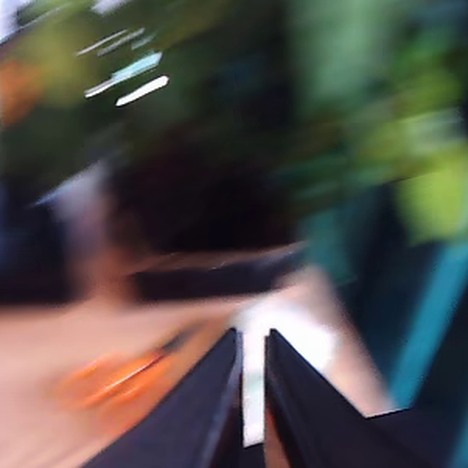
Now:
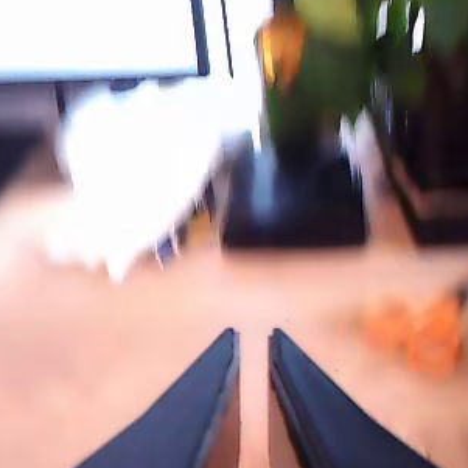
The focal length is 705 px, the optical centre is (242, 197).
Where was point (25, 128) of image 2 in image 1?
out of view
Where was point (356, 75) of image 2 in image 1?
[83, 137]
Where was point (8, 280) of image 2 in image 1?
out of view
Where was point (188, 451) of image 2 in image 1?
on the gripper
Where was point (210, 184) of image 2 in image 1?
out of view
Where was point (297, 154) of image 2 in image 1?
[17, 199]
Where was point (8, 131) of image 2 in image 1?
out of view
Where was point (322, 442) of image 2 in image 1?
on the gripper
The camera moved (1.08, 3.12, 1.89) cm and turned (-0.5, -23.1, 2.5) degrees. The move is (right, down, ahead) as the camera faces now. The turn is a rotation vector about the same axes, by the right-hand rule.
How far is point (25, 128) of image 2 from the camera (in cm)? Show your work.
In image 1: out of view, so can't triangulate
Depth: about 64.0 cm
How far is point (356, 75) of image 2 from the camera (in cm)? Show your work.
In image 1: (83, 137)
Lens distortion: small
Without the rotation = (83, 137) rotated by (0.5, 23.1, -2.5) degrees = (369, 132)
Parallax in y = 132 - 75 = 57 px
Pixels from centre = 132 - 197 = -65 px
Depth = (focal length * move down - pixels from centre * move ahead) / parallax = (705 * 3.12 - (-65) * 1.89) / 57 = (2199.6 - (-122.85)) / 57 = 2322.45 / 57 = 40.7 cm
